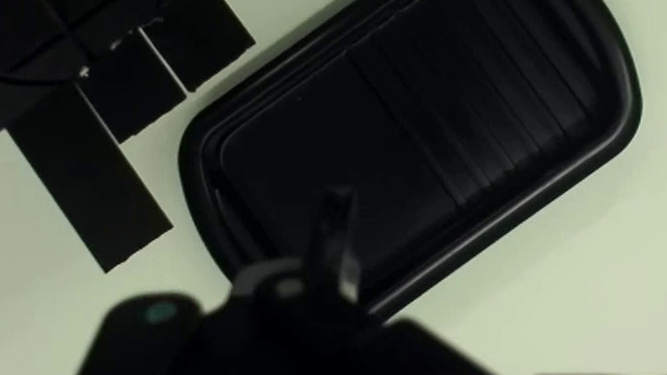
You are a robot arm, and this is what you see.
The picture puts pixel (86, 330) at a depth of 47.2 centimeters.
The distance from the camera to pixel (26, 82) comes out to 49.4 centimeters.
The range from the camera to pixel (289, 211) is 45.3 centimeters.
Pixel (561, 106) sits 42.5 centimeters from the camera.
Pixel (440, 301) appears at a camera distance of 44.8 centimeters.
The Euclidean distance from pixel (18, 371) to pixel (289, 211) measures 18.9 centimeters.
